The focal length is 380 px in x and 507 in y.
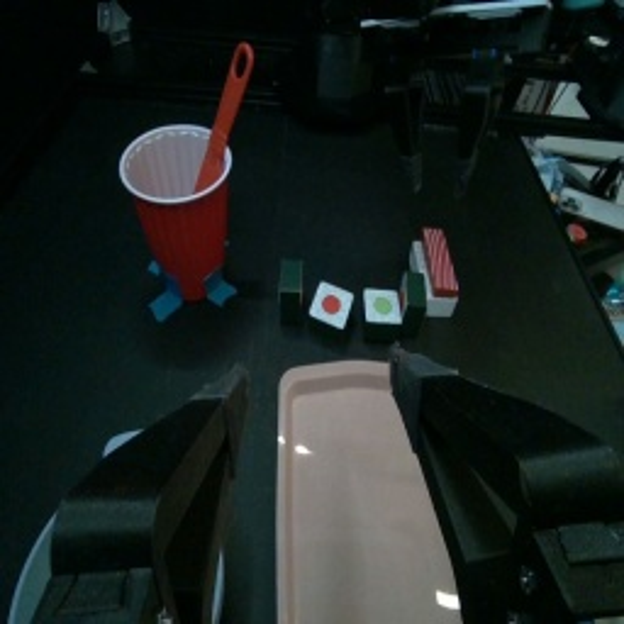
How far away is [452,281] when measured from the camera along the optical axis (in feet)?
1.316

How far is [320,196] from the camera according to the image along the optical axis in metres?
0.513

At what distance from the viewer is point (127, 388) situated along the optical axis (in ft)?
1.146

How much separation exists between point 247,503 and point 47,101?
560 mm

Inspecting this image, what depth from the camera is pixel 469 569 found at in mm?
99

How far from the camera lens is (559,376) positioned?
38.7 cm

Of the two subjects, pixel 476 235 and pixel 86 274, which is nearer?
pixel 86 274

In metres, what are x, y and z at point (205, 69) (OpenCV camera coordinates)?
(-0.195, -0.336, 0.691)

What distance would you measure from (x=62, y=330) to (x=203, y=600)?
0.360 metres

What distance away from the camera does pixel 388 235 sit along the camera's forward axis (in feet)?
1.582

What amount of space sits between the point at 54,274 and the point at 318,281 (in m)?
0.289

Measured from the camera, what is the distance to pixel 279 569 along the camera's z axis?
0.269m

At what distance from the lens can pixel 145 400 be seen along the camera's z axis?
34.4cm

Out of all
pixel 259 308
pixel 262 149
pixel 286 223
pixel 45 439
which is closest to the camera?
pixel 45 439

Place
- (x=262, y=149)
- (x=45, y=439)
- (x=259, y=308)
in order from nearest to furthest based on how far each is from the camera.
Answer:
(x=45, y=439)
(x=259, y=308)
(x=262, y=149)

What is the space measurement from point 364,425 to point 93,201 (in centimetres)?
39.6

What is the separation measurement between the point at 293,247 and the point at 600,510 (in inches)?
15.97

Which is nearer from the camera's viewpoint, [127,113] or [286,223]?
[286,223]

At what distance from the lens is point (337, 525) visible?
29.8 cm

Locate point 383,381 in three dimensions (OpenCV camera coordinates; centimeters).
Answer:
(6.7, 4.7, 36.1)

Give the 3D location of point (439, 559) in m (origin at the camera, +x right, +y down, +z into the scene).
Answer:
(0.097, 0.140, 0.290)

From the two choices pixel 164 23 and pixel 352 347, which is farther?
pixel 164 23

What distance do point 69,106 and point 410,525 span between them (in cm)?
66.0
